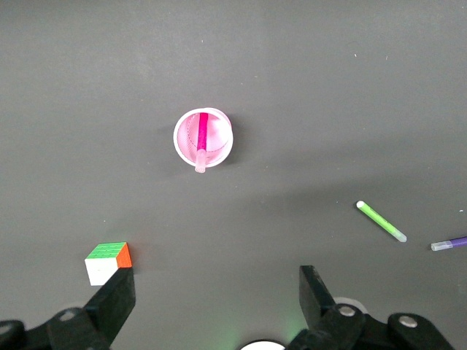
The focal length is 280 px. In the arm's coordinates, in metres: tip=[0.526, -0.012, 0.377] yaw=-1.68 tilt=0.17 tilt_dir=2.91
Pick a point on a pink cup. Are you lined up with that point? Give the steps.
Pink cup: at (220, 140)
Where the gripper would land: (234, 159)
Error right in the image ≈ -0.025 m
Error up in the image ≈ 0.036 m
Image right, in the arm's axes = (cos(yaw), sin(yaw)) = (cos(-1.68), sin(-1.68)) = (-0.109, -0.994)
Image up, in the arm's axes = (-sin(yaw), cos(yaw)) = (0.994, -0.109)
Move = error right × image right + error up × image up = -0.025 × (-0.109, -0.994) + 0.036 × (0.994, -0.109) = (0.039, 0.021) m
Target = tip + move = (0.526, -0.012) + (0.039, 0.021) = (0.565, 0.009) m
Length of the move = √(0.039² + 0.021²) = 0.044 m
Lined up (within 0.02 m)? 0.044 ≥ 0.02, so no
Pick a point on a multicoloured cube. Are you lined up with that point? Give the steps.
Multicoloured cube: at (109, 257)
Where the gripper would land: (234, 159)
Error right in the image ≈ -0.238 m
Error up in the image ≈ -0.176 m
Image right, in the arm's axes = (cos(yaw), sin(yaw)) = (cos(-1.68), sin(-1.68)) = (-0.109, -0.994)
Image up, in the arm's axes = (-sin(yaw), cos(yaw)) = (0.994, -0.109)
Move = error right × image right + error up × image up = -0.238 × (-0.109, -0.994) + (-0.176) × (0.994, -0.109) = (-0.149, 0.256) m
Target = tip + move = (0.526, -0.012) + (-0.149, 0.256) = (0.377, 0.244) m
Length of the move = √((-0.149)² + 0.256²) = 0.296 m
Lined up (within 0.02 m)? 0.296 ≥ 0.02, so no
